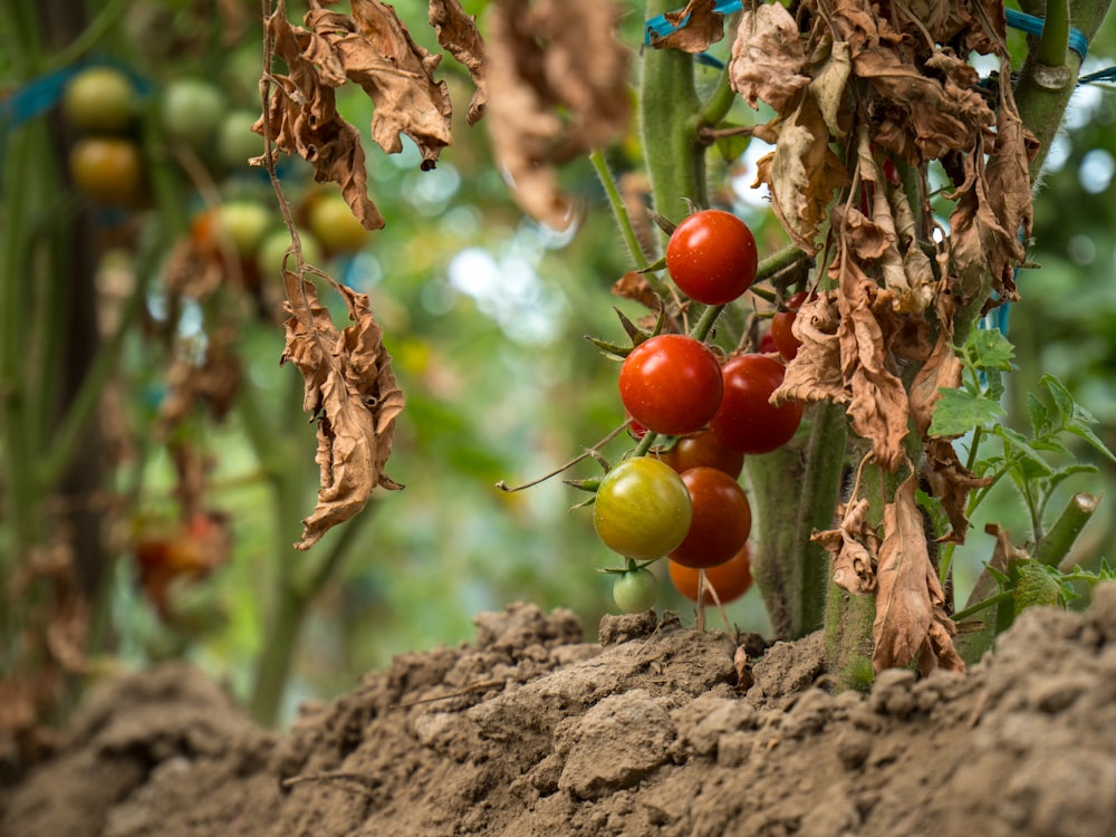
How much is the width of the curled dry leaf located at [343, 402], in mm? 39 millimetres
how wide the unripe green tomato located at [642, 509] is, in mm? 39 millimetres
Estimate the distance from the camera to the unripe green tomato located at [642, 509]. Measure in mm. 668 millimetres
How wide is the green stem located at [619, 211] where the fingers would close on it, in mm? 6 millimetres
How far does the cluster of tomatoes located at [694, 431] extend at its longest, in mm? 155 millimetres
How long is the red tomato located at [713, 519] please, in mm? 39 millimetres
